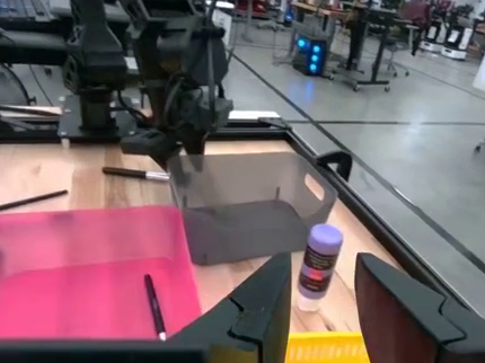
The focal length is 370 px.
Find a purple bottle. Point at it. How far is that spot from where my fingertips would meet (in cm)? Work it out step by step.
Where the fingertips would meet: pixel (325, 266), depth ≈ 10.9 cm
Purple bottle: pixel (326, 236), depth ≈ 35.5 cm
Forward = object depth − fingertip depth = 35.5 − 10.9 = 24.6 cm
Right of the fingertips ≈ 2.5 cm
Down from the fingertips ≈ 1.2 cm
Total distance = √(forward² + right² + down²) = √(24.6² + 2.5² + 1.2²) = 24.8 cm
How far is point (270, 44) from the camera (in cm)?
614.4
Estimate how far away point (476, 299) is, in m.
1.799
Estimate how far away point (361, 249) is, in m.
0.516
